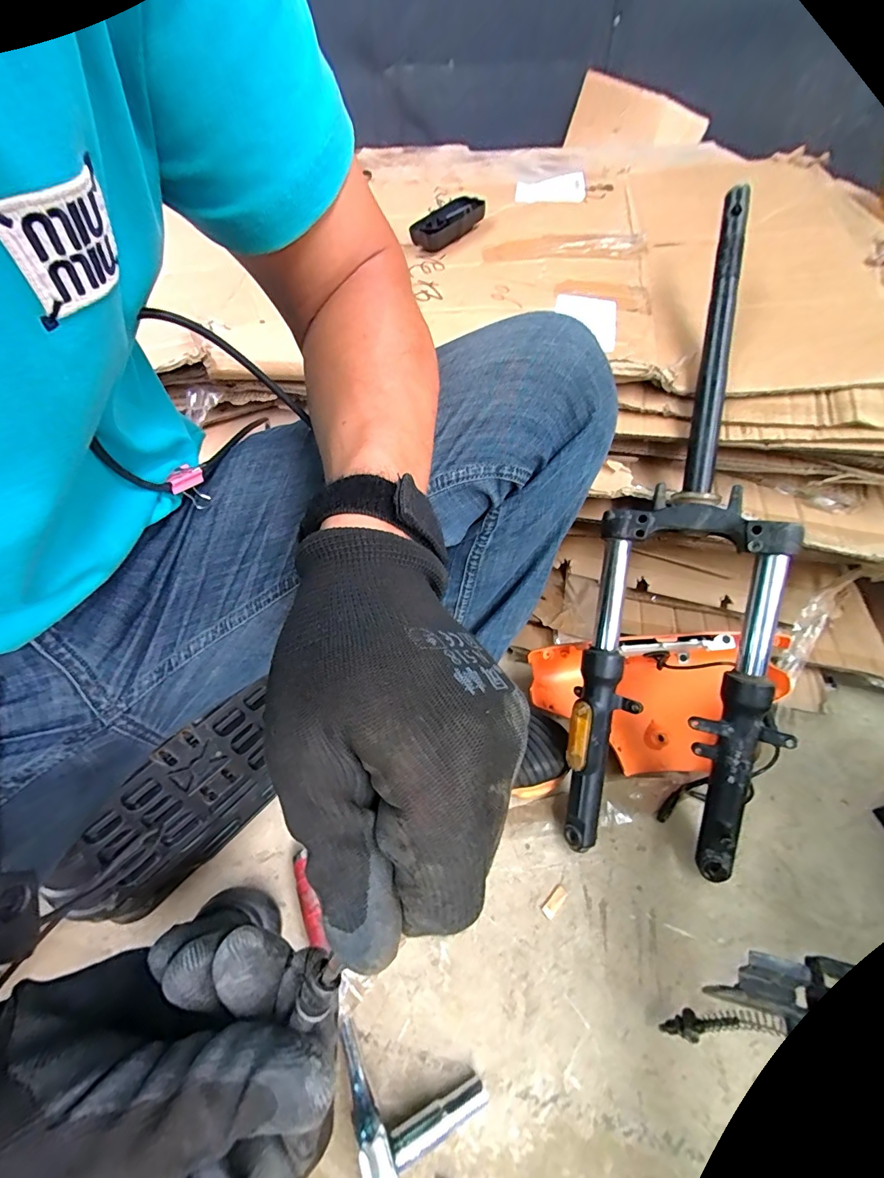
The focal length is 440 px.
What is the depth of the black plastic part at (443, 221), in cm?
58.4
